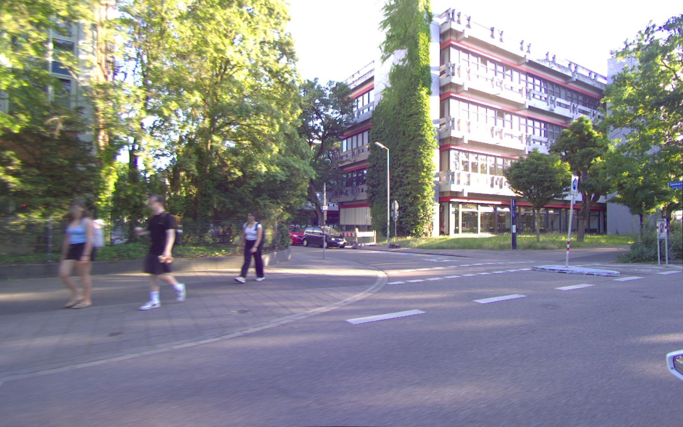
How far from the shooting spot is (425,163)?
26.9 meters

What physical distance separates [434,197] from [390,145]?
5.65 meters

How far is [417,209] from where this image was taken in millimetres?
26489

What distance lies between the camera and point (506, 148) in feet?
108

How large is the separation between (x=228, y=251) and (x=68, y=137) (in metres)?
5.54

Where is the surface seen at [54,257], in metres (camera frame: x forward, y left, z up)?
(9.44, 7.81, -1.08)

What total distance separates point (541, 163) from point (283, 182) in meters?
16.8

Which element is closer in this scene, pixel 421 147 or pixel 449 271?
pixel 449 271

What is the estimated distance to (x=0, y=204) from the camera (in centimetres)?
921

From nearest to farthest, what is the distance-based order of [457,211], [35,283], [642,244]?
1. [35,283]
2. [642,244]
3. [457,211]

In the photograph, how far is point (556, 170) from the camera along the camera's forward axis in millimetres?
19926

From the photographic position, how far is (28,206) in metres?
9.62

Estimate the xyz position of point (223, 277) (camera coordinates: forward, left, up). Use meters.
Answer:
(9.61, 3.32, -1.61)

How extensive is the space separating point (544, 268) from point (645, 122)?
17.1 m

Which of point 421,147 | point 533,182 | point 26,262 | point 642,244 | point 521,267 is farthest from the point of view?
point 421,147

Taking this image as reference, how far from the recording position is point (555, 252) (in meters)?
17.6

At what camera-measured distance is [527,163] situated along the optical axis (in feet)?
68.5

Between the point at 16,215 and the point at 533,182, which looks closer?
the point at 16,215

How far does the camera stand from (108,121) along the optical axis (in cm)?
810

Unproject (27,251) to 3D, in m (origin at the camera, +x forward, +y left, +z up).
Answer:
(9.36, 8.46, -0.91)

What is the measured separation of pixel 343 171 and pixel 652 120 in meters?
24.7

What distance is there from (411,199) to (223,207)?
1881 centimetres

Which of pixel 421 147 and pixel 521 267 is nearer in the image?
pixel 521 267
